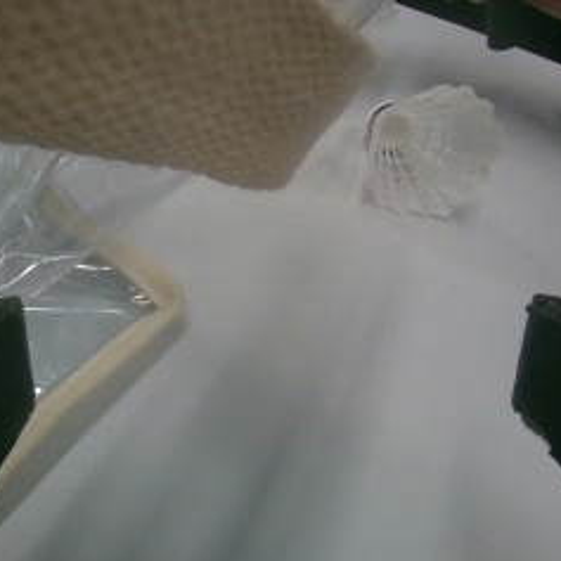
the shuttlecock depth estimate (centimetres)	27.3
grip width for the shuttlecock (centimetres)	7.0
